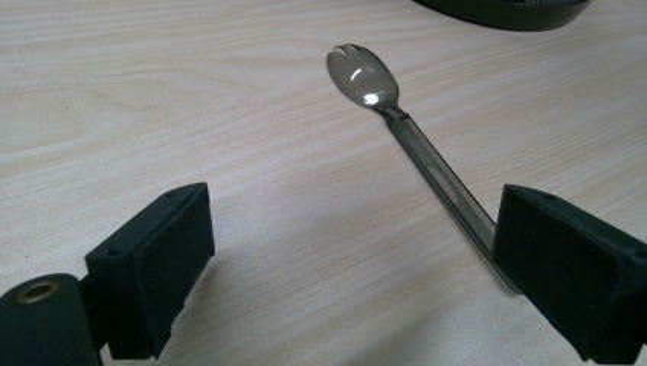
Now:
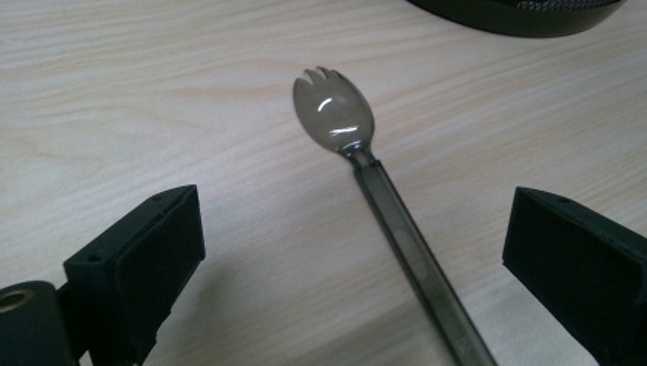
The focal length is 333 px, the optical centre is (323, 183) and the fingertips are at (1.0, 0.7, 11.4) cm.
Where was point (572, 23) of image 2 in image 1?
[549, 19]
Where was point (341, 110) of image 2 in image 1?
[370, 77]
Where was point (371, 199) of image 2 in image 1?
[404, 144]
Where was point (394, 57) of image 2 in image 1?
[407, 41]
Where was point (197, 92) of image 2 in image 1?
[244, 60]
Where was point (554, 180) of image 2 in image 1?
[550, 135]
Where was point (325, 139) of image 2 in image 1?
[359, 98]
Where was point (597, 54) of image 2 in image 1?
[571, 44]
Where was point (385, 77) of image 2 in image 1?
[401, 55]
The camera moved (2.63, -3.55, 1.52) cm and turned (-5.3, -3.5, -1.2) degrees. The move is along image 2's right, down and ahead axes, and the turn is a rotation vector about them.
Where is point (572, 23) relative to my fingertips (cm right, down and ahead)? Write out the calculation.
Same point in image 1: (549, 19)
Lens distortion: small
With the camera's turn undone = (549, 19) rotated by (5.3, 3.5, 1.2) degrees = (598, -25)
Disparity in y = -25 - 23 = -48 px
Pixels from centre = -25 - 183 = -208 px
Depth = (focal length × move down - pixels from centre × move ahead) / disparity = (333 × (-3.55) - (-208) × 1.52) / (-48) = (-1182.15 - (-316.16)) / (-48) = -865.99 / (-48) = 18.0 cm
Right of the camera ≈ 13.7 cm
Down from the camera ≈ -8.8 cm
Offset = (right, down, depth) - fingertips = (13.7, -8.8, 18.0) - (1.0, 0.7, 11.4) = (12.7, -9.5, 6.6) cm
Would closing now pinch that exact spot? no
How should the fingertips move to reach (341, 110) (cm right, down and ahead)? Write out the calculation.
Same point in image 1: (370, 77)
Lens distortion: small
With the camera's turn undone = (370, 77) rotated by (5.3, 3.5, 1.2) degrees = (396, 42)
Disparity in y = 42 - 110 = -68 px
Pixels from centre = 42 - 183 = -141 px
Depth = (focal length × move down - pixels from centre × move ahead) / disparity = (333 × (-3.55) - (-141) × 1.52) / (-68) = (-1182.15 - (-214.32)) / (-68) = -967.83 / (-68) = 14.2 cm
Right of the camera = (x - centre x) × depth / focal length = (341 - 323) × 14.2 / 333 = 0.8 cm
Down from the camera = (y - centre y) × depth / focal length = (110 - 183) × 14.2 / 333 = -3.1 cm
Offset = (right, down, depth) - fingertips = (0.8, -3.1, 14.2) - (1.0, 0.7, 11.4) = (-0.2, -3.8, 2.8) cm
Would closing now pinch that exact spot? no
